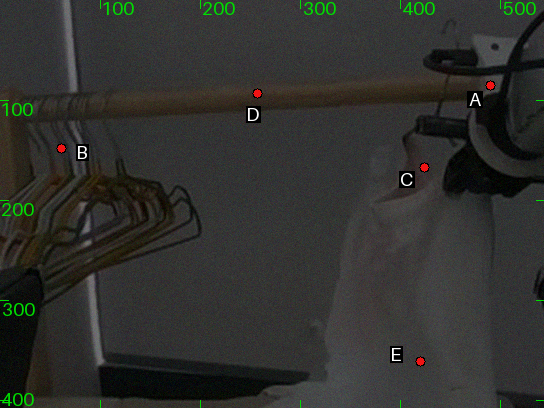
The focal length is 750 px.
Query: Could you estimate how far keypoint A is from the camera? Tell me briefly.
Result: Estimated at 48.7 centimetres.
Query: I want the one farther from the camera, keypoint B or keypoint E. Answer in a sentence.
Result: It's keypoint B.
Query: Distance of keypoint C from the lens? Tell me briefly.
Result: About 58.1 centimetres from the camera.
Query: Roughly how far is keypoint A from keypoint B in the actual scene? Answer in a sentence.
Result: I get 49.1 centimetres.
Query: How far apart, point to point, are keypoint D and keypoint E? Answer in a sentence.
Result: It comes to 32.5 centimetres.
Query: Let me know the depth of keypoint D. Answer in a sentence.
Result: I'd estimate 77.0 centimetres.
